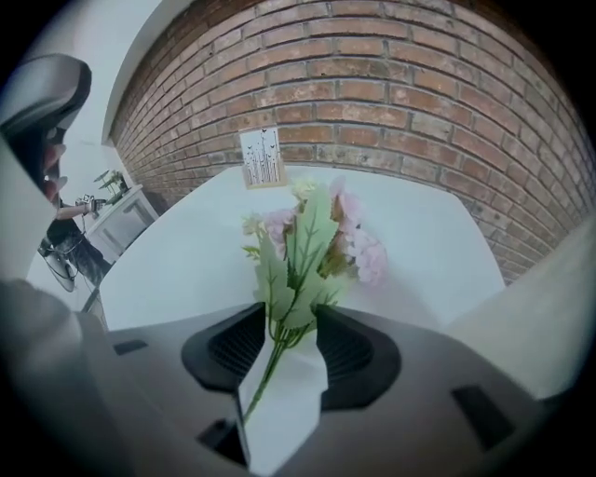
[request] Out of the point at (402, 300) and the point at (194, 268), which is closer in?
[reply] point at (402, 300)
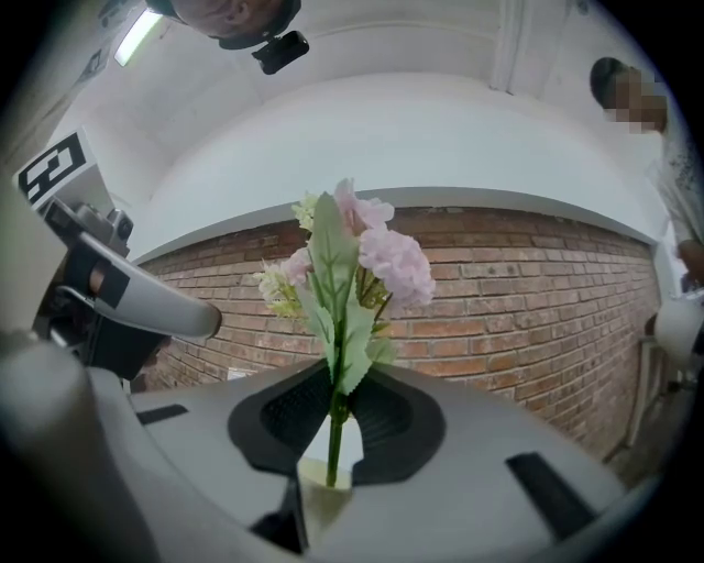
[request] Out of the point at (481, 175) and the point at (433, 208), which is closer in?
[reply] point at (481, 175)
